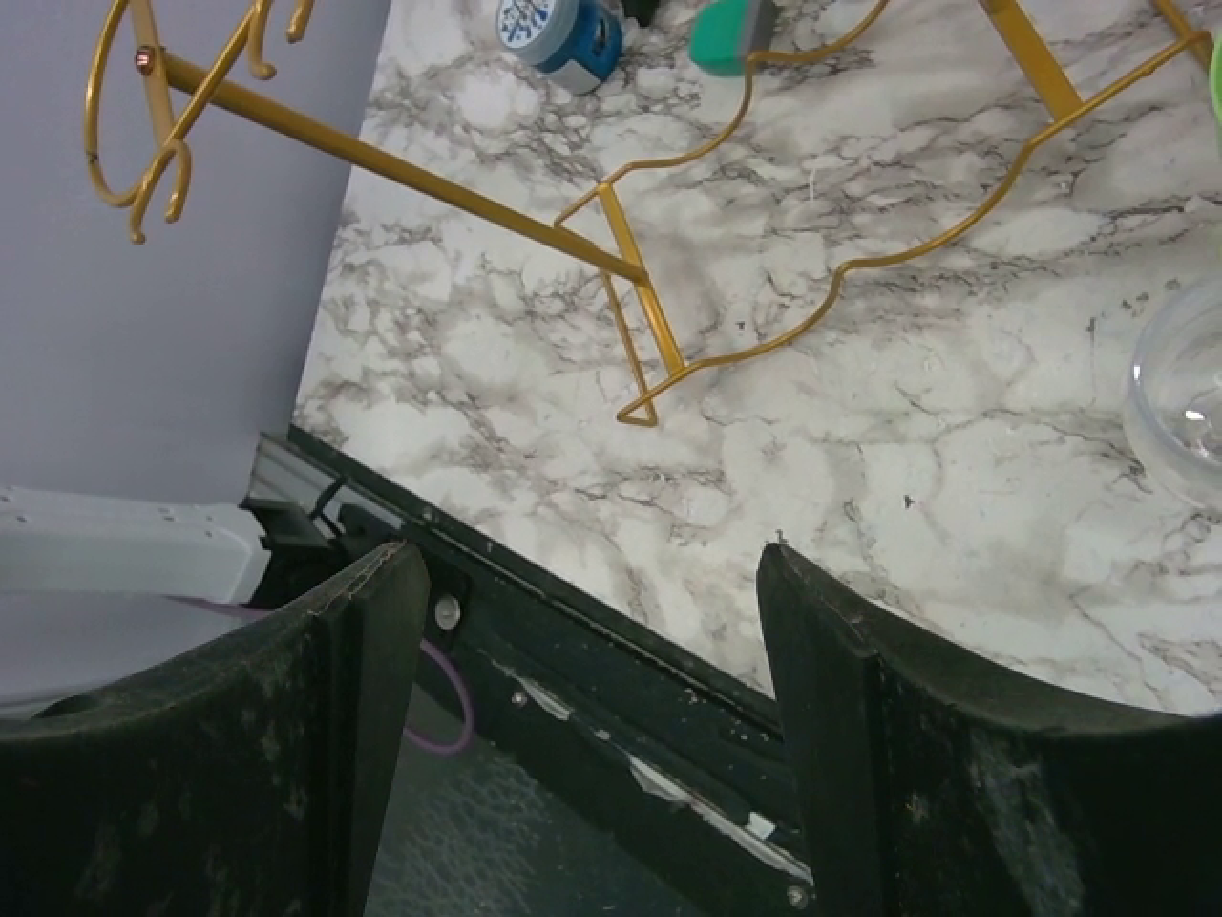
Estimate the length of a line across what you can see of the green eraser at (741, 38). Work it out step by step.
Actual span: about 5.4 cm
Edges: (690, 38), (770, 38)
Apparent span = 770 - 690 = 80 px
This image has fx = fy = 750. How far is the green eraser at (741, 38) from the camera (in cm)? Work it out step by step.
Depth = focal length * actual span / apparent span = 750 * 5.4 / 80 = 50.6 cm
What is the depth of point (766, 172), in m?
0.477
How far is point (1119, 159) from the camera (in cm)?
35.8
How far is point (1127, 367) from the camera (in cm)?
35.0
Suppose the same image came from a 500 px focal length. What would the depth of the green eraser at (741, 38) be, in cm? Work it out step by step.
Depth = focal length * actual span / apparent span = 500 * 5.4 / 80 = 33.8 cm
